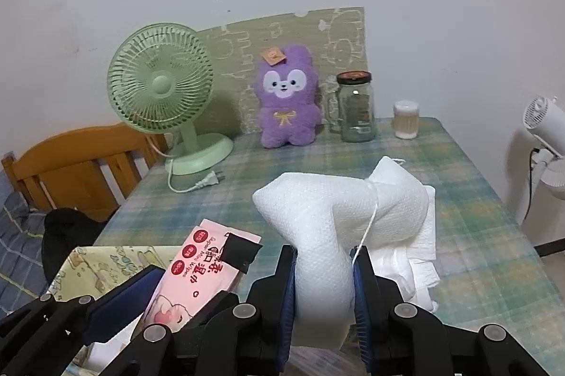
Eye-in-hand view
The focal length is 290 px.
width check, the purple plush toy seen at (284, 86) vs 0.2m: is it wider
Nope.
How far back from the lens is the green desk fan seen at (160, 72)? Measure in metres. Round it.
Looks like 0.44m.
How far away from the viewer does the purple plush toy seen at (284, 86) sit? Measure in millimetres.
I'd estimate 586mm.
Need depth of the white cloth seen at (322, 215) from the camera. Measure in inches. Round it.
Depth: 4in.
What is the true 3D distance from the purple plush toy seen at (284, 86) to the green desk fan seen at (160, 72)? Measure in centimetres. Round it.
Close to 26cm.
